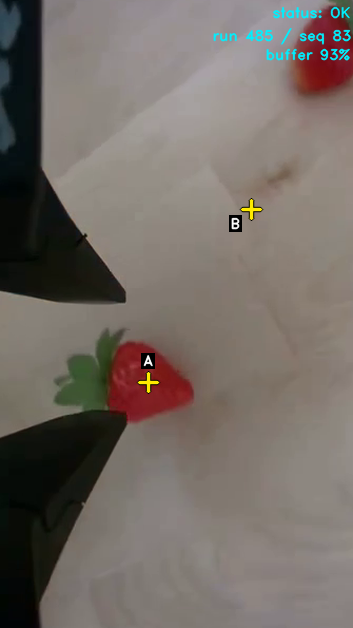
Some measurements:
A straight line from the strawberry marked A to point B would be 8.6 centimeters long.
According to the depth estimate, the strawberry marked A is 12.9 centimeters from the camera.
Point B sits 15.0 centimeters from the camera.
